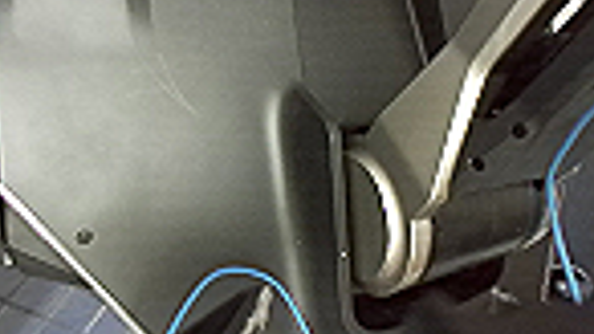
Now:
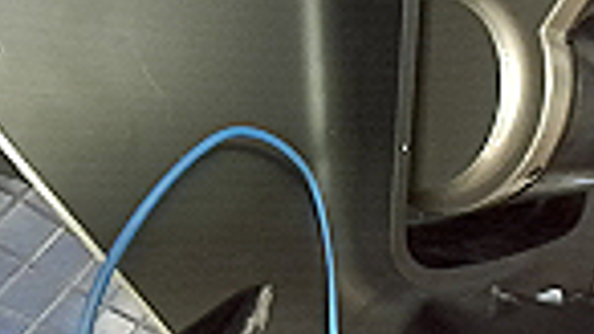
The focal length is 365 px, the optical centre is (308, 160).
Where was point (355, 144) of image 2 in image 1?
[313, 251]
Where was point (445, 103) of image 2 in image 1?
[364, 226]
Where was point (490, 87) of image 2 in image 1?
[384, 223]
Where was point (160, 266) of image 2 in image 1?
out of view
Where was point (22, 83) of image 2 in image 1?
[106, 251]
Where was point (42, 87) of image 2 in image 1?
[117, 251]
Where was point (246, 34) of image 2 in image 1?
[234, 190]
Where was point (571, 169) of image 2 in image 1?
[450, 263]
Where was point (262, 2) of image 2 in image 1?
[243, 166]
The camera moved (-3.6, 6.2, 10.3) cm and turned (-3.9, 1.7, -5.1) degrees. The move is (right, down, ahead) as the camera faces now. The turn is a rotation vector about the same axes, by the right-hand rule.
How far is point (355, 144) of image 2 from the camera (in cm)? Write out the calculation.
In image 1: (313, 251)
Lens distortion: small
Corrected for the turn = (313, 251) rotated by (3.9, -1.7, 5.1) degrees = (295, 225)
Parallax in y = 225 - 144 = 81 px
Pixels from centre = 225 - 160 = 65 px
Depth = (focal length * move down - pixels from centre * move ahead) / parallax = (365 * 6.2 - 65 * 10.3) / 81 = (2263 - 669.5) / 81 = 1593.5 / 81 = 19.7 cm
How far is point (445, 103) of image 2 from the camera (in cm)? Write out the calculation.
In image 1: (364, 226)
Lens distortion: small
Corrected for the turn = (364, 226) rotated by (3.9, -1.7, 5.1) degrees = (348, 205)
Parallax in y = 205 - 103 = 102 px
Pixels from centre = 205 - 160 = 45 px
Depth = (focal length * move down - pixels from centre * move ahead) / parallax = (365 * 6.2 - 45 * 10.3) / 102 = (2263 - 463.5) / 102 = 1799.5 / 102 = 17.6 cm
